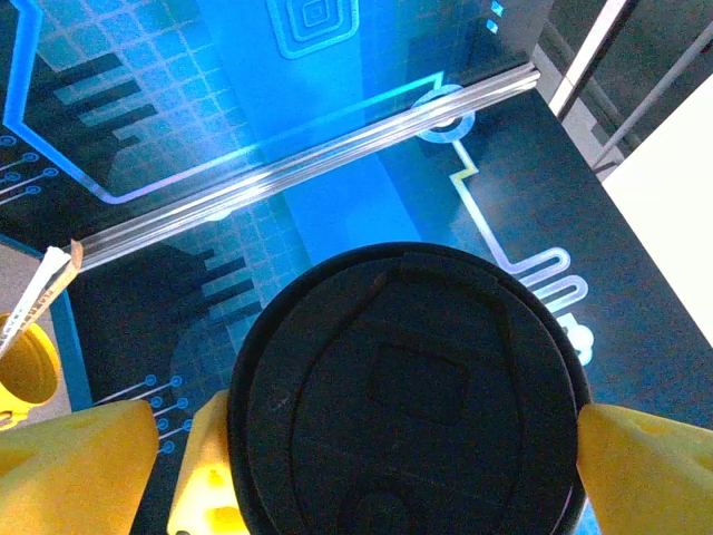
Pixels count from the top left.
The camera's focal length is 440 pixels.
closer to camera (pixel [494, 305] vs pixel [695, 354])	pixel [494, 305]
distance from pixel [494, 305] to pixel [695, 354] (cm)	75
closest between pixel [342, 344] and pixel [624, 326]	pixel [342, 344]
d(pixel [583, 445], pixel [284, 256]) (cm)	69
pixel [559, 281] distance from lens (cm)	71
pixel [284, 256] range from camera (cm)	76
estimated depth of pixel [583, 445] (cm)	9
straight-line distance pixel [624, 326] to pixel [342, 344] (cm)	73
